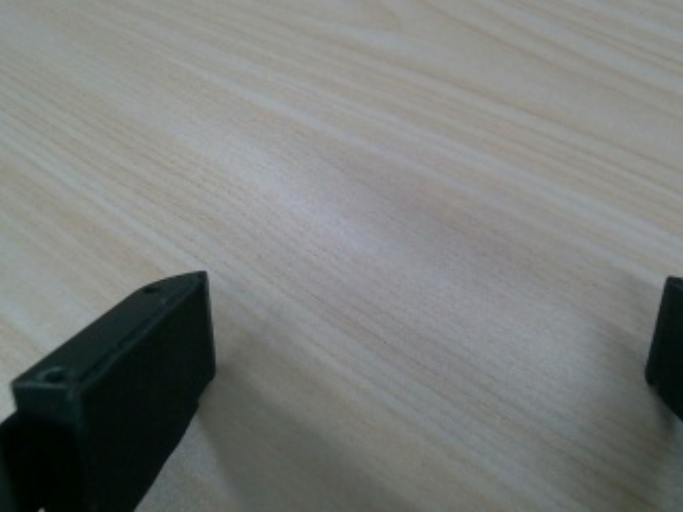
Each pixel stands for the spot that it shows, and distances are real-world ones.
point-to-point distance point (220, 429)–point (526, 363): 2.6 in
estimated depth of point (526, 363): 3.8 in
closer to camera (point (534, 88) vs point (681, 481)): point (681, 481)
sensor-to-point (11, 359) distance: 4.2 in
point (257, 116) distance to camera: 5.3 in
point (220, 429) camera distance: 3.8 in
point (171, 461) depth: 3.7 in
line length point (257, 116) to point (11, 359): 3.3 in
